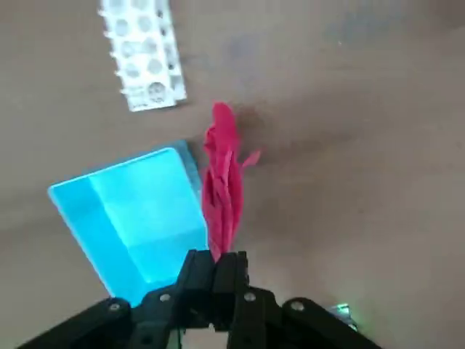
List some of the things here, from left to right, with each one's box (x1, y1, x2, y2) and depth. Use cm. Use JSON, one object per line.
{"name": "blue plastic tray", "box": [49, 148, 208, 306], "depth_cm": 60.3}
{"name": "white perforated plastic strip", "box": [99, 0, 187, 111], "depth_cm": 47.0}

